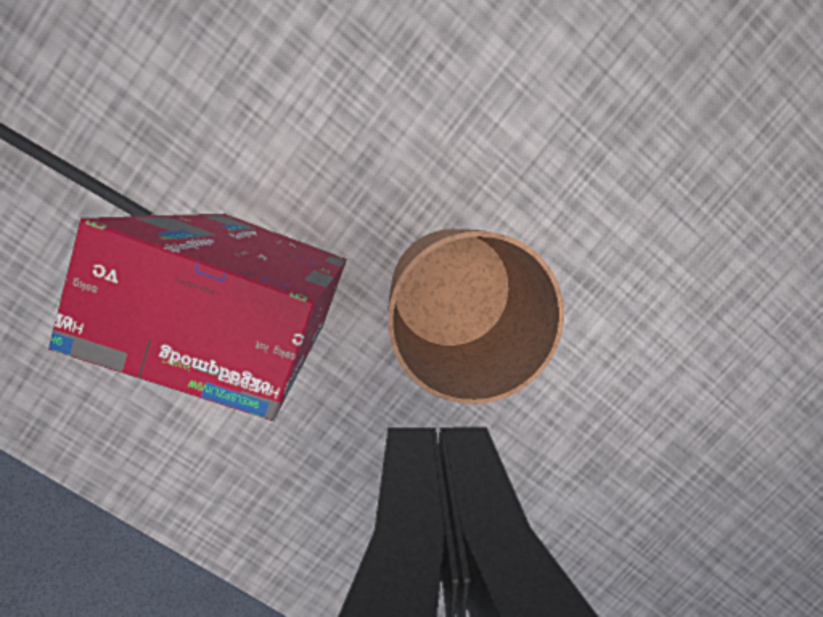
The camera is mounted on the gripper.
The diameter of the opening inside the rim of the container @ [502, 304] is 0.07 m.
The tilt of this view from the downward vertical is 12°.
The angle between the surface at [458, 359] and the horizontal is 88°.
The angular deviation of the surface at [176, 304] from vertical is 90°.
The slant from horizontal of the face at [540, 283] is 89°.
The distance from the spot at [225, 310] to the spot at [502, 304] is 0.17 m.
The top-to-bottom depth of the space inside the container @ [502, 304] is 0.07 m.
